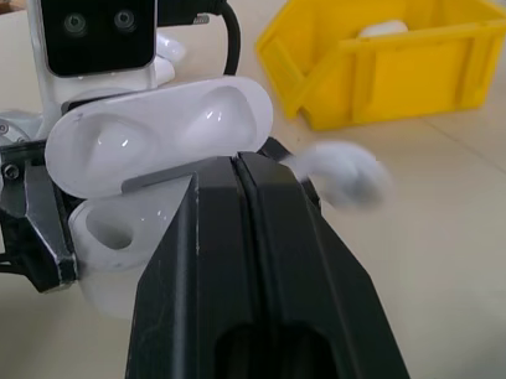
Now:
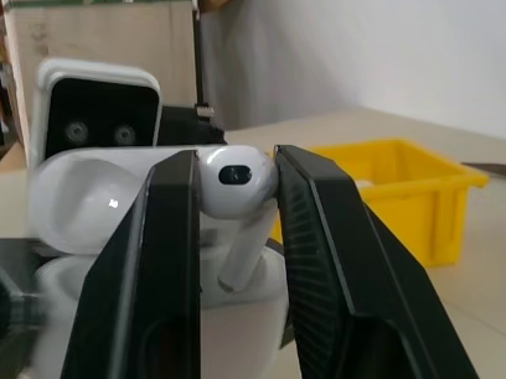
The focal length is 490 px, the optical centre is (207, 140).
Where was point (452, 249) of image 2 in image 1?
[478, 95]
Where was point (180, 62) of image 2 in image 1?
out of view
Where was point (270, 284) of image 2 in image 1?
hidden
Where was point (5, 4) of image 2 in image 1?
out of view
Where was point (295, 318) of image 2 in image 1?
on the gripper
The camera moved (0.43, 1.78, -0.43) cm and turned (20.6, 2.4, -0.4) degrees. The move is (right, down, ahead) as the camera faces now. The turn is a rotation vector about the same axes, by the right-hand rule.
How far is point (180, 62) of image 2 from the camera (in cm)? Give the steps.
Match in image 1: out of view, so can't triangulate
Depth by eye ≈ 118.8 cm
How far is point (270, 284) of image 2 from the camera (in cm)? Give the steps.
Match in image 1: hidden, so can't triangulate
Depth by eye ≈ 10.7 cm
